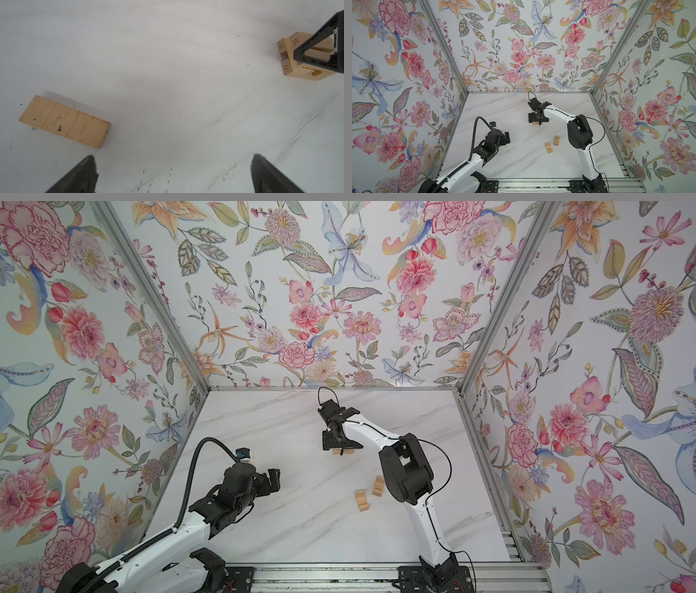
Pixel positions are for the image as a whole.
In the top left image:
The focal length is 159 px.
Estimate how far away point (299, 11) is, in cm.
35.9
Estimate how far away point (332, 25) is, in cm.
19.2
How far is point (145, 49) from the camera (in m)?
0.220
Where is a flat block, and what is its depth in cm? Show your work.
Pixel: (65, 120)
Edges: (26, 107), (105, 136)
Size in the image = √((105 - 26)² + (136 - 107)²) = 84 px
Real size ≈ 7.6 cm
Distance = focal length · real size / size in the image = 159 · 7.6 / 84 = 14.4 cm
